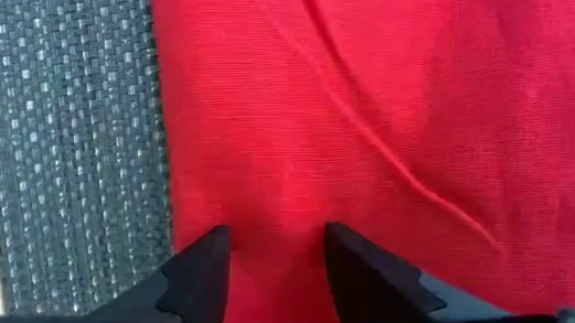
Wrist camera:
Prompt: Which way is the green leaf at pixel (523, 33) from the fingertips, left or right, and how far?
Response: There isn't a green leaf in this view.

